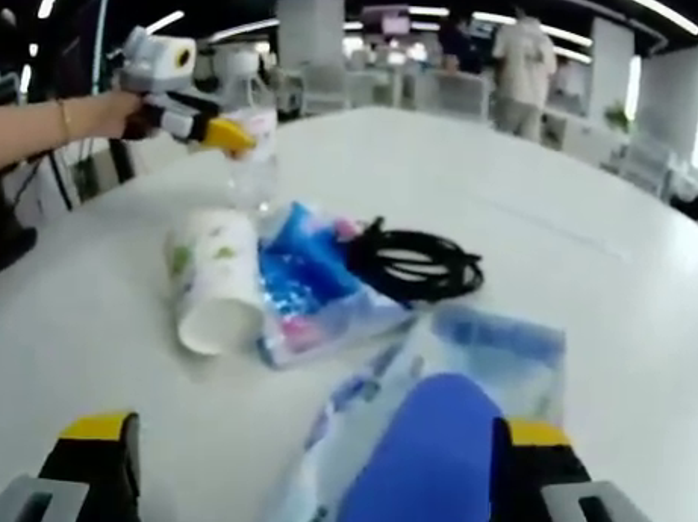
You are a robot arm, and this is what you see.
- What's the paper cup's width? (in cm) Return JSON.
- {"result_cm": 5.2}
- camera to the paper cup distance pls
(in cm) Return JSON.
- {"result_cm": 18.9}
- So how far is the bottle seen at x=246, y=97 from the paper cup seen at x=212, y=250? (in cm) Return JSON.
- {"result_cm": 19.0}
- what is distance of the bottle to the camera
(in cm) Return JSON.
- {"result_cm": 28.3}
